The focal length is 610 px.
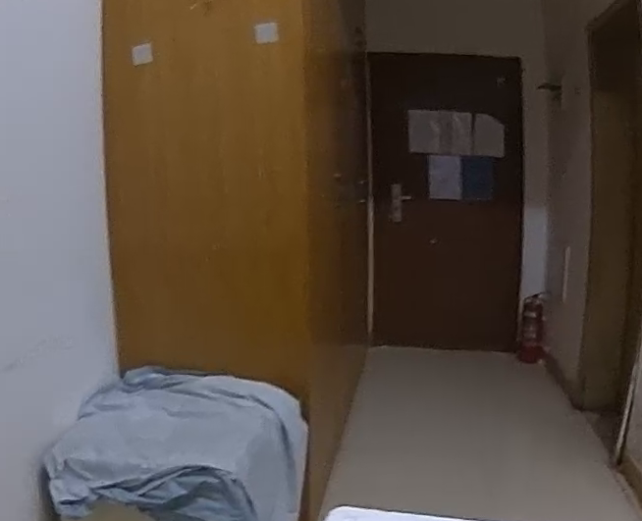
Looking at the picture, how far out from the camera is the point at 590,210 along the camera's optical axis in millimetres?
2919

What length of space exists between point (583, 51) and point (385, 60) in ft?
4.732

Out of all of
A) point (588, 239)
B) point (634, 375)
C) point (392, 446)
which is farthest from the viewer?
point (588, 239)

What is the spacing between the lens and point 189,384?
64.34 inches

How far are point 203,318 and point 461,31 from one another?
311.7cm

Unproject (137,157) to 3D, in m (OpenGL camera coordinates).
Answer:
(-0.512, 0.310, -1.669)

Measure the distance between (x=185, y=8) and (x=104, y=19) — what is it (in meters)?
0.252

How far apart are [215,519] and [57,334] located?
61.6 cm

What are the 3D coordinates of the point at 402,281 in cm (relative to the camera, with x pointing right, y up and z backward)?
(56.0, -13.2, -413.0)

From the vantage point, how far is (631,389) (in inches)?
87.87

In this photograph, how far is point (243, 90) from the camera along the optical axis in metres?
1.608

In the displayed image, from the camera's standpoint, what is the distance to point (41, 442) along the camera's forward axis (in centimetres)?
130.1

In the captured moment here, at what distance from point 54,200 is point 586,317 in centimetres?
256.8

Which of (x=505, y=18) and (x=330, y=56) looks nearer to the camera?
(x=330, y=56)

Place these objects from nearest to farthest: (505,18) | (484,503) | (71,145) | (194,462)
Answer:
(194,462) → (71,145) → (484,503) → (505,18)

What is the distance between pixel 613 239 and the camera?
2.807m

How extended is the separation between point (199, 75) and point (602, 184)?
210.1 centimetres

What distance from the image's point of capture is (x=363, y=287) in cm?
348.3

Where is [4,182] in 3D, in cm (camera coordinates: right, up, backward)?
(-68.8, 20.5, -121.2)

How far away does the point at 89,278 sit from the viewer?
158.6 cm

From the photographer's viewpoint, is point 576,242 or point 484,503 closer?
point 484,503

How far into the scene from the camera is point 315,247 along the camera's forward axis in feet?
5.771

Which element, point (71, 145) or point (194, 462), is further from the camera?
point (71, 145)
